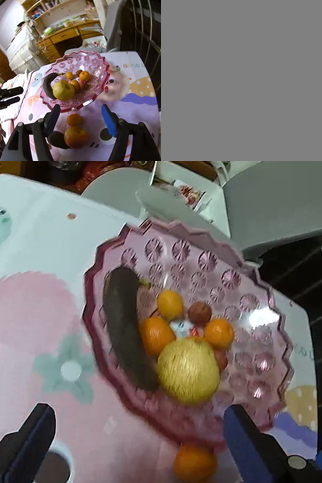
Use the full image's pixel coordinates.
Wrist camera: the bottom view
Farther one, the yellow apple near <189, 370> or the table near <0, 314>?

The table

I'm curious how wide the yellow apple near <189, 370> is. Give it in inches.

2.2 inches

